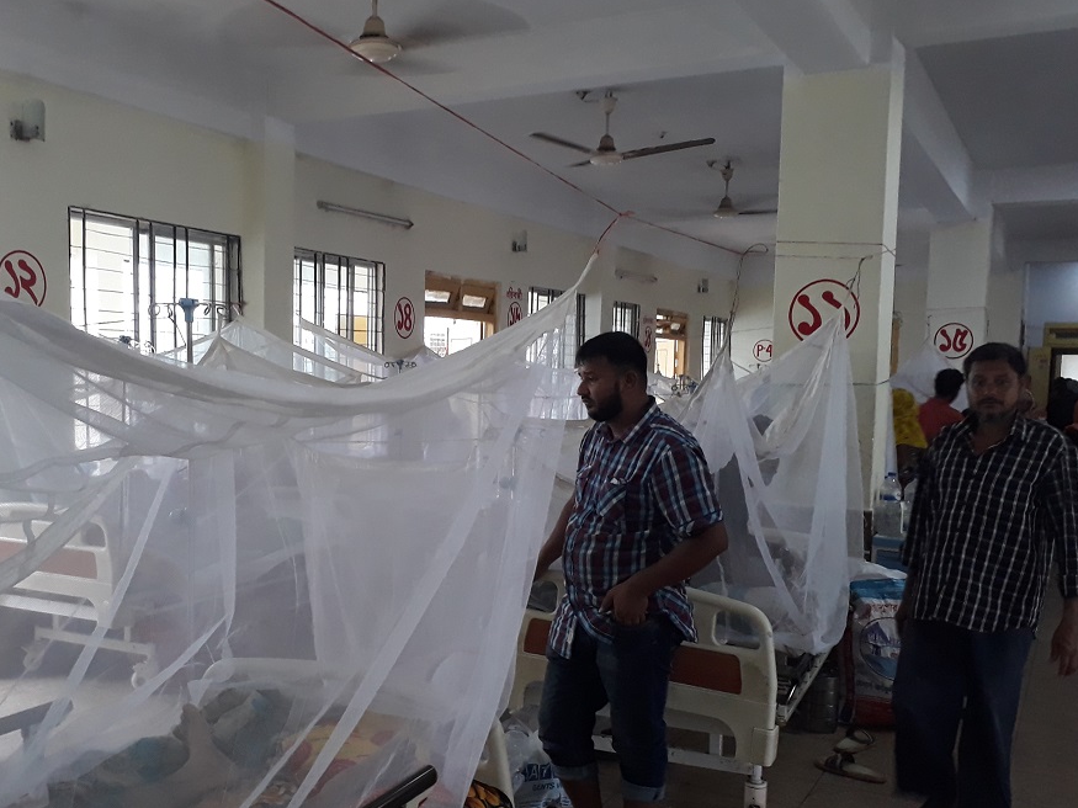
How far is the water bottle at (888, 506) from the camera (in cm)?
570.0
